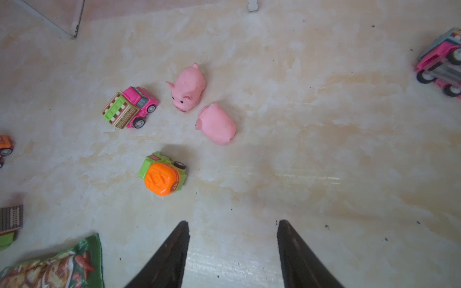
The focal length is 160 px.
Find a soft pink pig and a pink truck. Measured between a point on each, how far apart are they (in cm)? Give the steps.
Soft pink pig: pixel (215, 123), depth ≈ 15.9 cm
Pink truck: pixel (132, 104), depth ≈ 17.8 cm
Difference across the image ≈ 9.6 cm
Depth difference = 17.8 − 15.9 = 1.9 cm
Total distance = √(difference across the image² + depth difference²) = √(9.6² + 1.9²) = 9.8 cm
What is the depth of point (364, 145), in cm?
15.5
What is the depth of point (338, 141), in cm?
16.0
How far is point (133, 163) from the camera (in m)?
0.197
